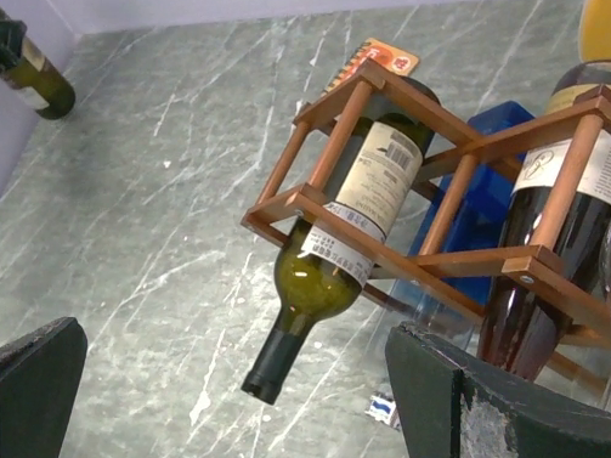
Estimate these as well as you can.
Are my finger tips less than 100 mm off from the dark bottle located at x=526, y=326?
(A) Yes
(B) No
(B)

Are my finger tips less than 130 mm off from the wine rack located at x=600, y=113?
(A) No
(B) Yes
(A)

